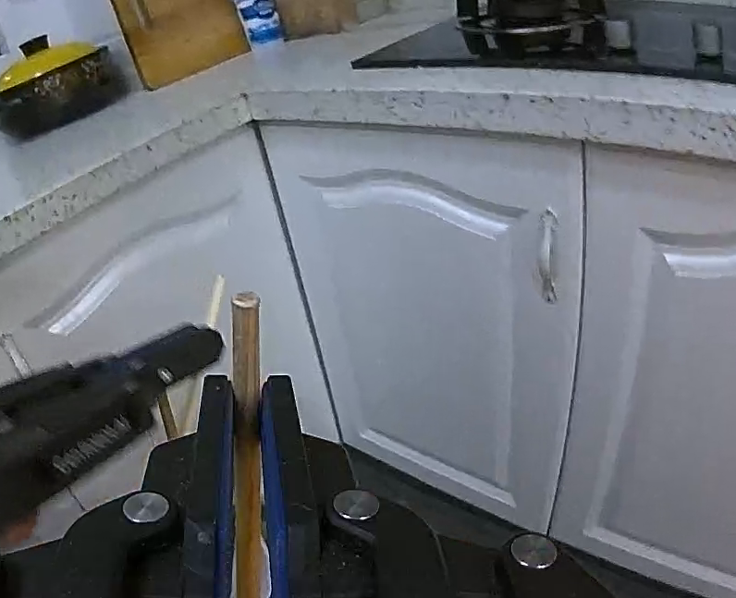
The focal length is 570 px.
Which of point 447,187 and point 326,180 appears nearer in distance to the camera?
point 447,187

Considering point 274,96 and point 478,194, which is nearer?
point 478,194

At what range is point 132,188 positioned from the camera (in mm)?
619

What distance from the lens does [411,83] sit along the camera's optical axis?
56.8cm

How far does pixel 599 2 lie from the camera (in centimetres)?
65.2

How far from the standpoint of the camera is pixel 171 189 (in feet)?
2.18

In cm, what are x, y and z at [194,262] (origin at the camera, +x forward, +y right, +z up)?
(72.8, -22.9, 4.8)

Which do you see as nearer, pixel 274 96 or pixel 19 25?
pixel 274 96

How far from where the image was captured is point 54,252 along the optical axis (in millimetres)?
556

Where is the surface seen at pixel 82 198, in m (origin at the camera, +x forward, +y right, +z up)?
(0.549, -0.304, 0.107)

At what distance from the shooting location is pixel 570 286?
59.0cm

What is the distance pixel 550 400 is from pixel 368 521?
2.199ft

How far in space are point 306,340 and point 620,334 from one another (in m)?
0.53

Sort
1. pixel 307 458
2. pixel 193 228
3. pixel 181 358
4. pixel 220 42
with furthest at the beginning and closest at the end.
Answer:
pixel 220 42, pixel 193 228, pixel 181 358, pixel 307 458

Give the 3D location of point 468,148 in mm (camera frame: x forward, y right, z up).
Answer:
(570, 108, 151)

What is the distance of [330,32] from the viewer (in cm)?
98.3

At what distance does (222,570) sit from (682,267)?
0.54 metres

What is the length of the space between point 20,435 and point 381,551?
0.14m

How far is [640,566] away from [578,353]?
407mm

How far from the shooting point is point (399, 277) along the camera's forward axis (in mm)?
753

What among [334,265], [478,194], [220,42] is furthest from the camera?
[220,42]

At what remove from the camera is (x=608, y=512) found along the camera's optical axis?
0.74m

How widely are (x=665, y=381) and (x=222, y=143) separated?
61.9 cm
